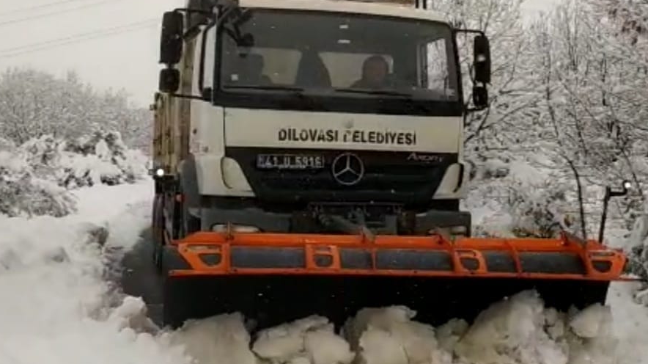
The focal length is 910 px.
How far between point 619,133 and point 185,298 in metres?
8.09

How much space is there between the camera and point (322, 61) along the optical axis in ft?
21.9

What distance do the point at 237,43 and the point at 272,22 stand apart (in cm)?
31

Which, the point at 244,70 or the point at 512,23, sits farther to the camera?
the point at 512,23

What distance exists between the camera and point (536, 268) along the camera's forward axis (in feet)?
18.1

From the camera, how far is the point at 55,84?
47.6m

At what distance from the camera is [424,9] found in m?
7.32

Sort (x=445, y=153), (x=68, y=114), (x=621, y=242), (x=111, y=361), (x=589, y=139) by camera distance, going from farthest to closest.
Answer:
(x=68, y=114), (x=589, y=139), (x=621, y=242), (x=445, y=153), (x=111, y=361)

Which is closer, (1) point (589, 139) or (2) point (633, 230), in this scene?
(2) point (633, 230)

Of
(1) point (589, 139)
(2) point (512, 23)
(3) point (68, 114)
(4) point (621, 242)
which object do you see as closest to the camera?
(4) point (621, 242)

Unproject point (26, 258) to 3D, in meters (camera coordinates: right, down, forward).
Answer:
(-3.03, 0.78, 9.45)

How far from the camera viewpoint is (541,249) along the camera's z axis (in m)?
5.68

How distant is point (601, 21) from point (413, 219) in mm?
6421

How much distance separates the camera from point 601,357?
227 inches

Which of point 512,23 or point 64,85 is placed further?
point 64,85

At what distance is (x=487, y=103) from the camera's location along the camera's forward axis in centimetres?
750

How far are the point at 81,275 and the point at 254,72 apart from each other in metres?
3.60

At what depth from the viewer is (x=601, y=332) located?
576 centimetres

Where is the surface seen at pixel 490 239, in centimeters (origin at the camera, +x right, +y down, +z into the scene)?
(105, 36, 572)

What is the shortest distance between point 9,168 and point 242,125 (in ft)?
32.9

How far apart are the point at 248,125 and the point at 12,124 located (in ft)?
117

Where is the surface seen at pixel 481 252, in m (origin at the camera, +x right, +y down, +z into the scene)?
(0.96, 0.43, 5.52)

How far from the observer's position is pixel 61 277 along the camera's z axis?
872 cm
